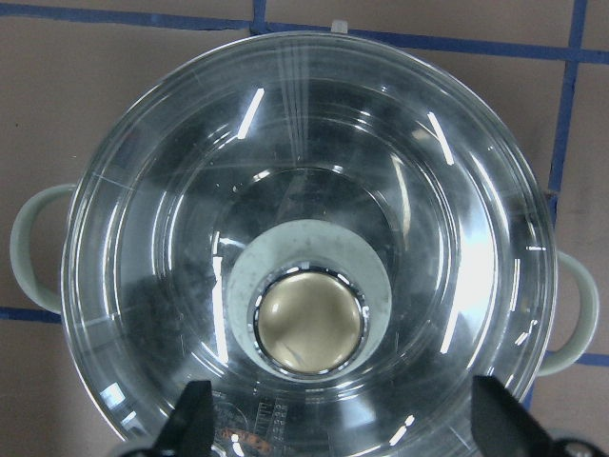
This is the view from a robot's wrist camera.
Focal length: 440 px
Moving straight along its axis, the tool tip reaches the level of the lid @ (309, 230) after 3.1 cm.
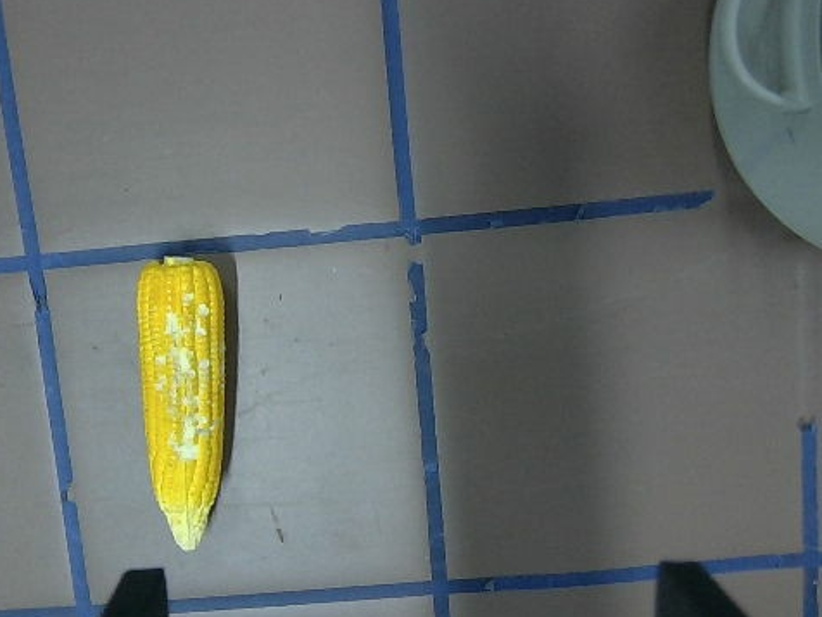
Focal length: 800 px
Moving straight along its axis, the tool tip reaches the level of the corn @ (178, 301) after 30.2 cm.
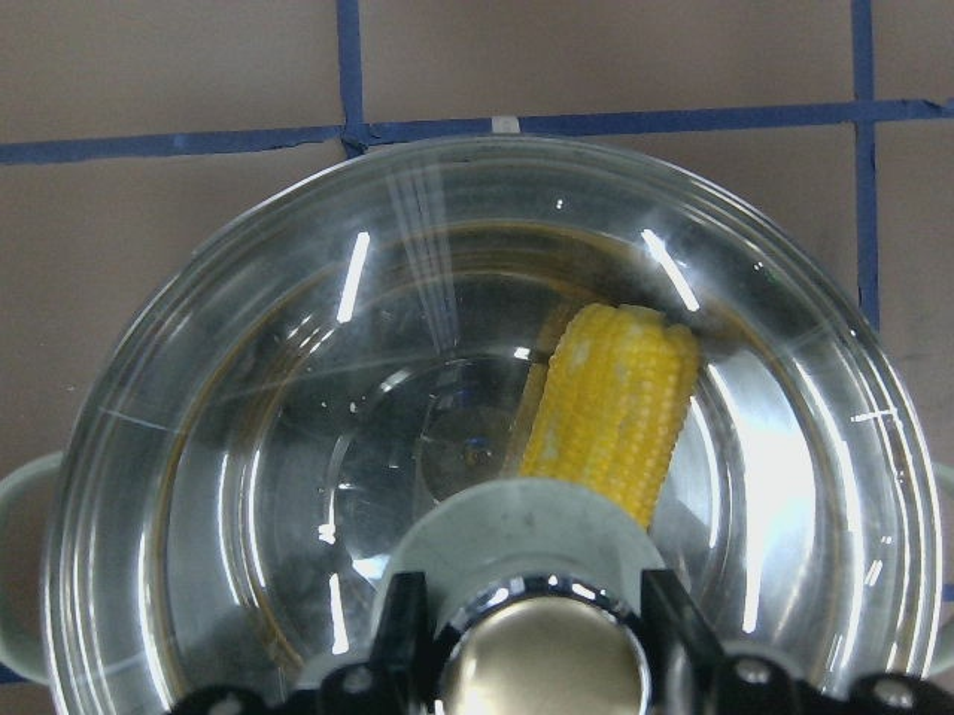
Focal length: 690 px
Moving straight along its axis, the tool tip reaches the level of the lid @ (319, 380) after 11.0 cm.
